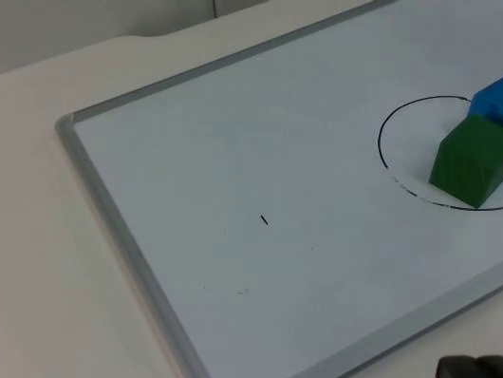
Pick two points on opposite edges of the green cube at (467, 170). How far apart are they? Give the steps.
Actual size: about 6.7 cm
Endpoints: (453, 196), (493, 123)
Size in pixels = sqrt((493 - 453)^2 + (196 - 123)^2) = 83 px
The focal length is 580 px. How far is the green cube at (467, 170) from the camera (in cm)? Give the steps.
Distance = focal length * actual size / size in pixels = 580 * 6.7 / 83 = 46.8 cm
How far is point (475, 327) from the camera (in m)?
0.430
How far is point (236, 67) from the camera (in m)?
0.651
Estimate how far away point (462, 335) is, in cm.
42.6
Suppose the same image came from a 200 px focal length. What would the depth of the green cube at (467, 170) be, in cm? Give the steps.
Distance = focal length * actual size / size in pixels = 200 * 6.7 / 83 = 16.1 cm
